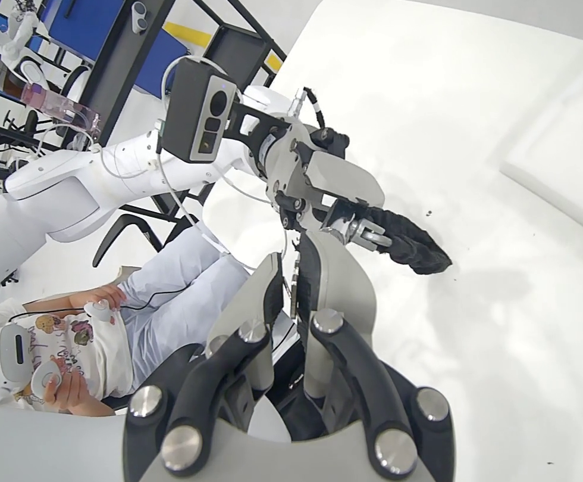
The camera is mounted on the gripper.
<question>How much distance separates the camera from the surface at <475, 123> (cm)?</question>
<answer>Maybe 42.0 centimeters.</answer>
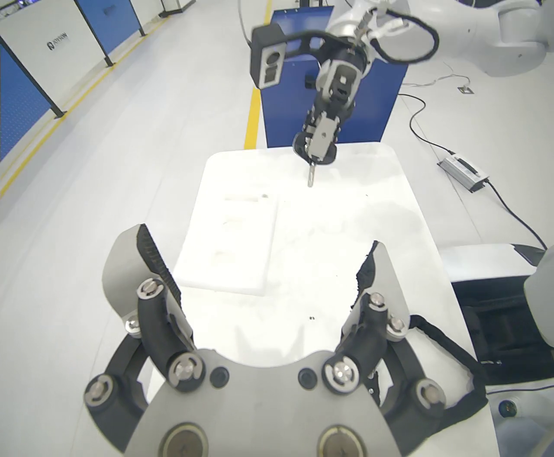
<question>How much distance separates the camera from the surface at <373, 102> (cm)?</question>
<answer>Maybe 59.5 centimeters.</answer>
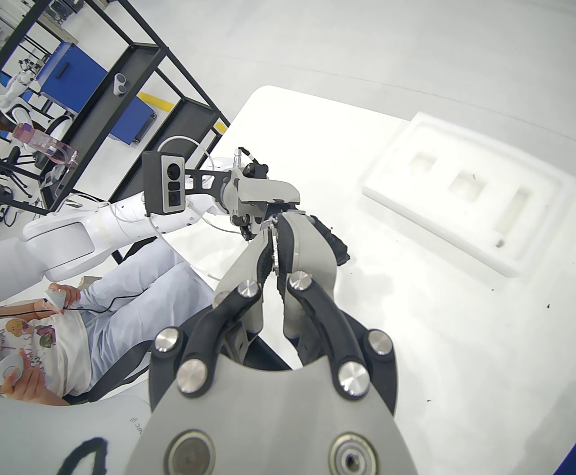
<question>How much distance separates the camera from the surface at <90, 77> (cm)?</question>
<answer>Maybe 147.7 centimeters.</answer>
